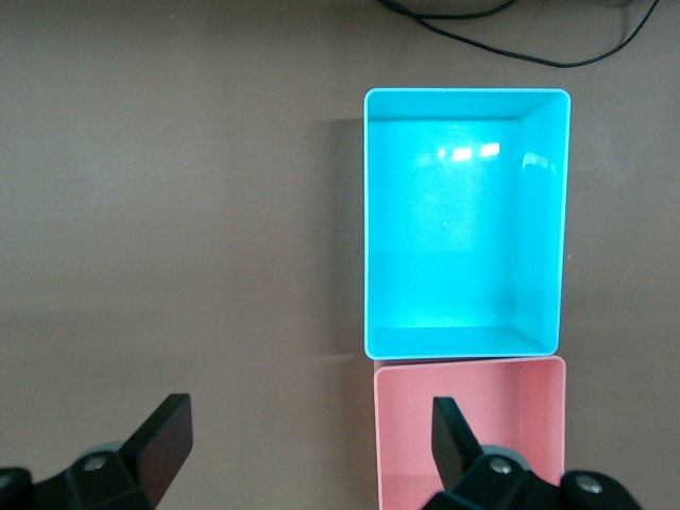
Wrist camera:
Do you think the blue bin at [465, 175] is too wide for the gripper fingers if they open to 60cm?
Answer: no
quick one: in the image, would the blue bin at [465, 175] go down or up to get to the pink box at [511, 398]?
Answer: down
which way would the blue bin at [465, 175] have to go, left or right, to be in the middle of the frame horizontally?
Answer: left
